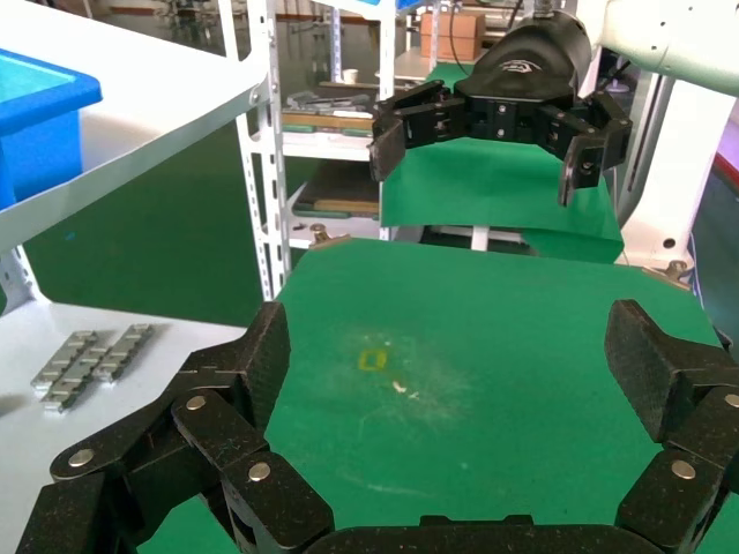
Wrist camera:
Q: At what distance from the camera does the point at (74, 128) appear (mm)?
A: Roughly 337 mm from the viewpoint.
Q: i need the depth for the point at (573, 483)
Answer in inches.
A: Approximately 17.7 in.
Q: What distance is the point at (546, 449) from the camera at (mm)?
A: Somewhere near 479 mm.
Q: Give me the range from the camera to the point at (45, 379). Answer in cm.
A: Close to 68.0 cm.
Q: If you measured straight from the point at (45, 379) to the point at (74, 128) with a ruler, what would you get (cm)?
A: The distance is about 47.1 cm.
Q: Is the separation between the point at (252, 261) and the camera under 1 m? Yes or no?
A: no
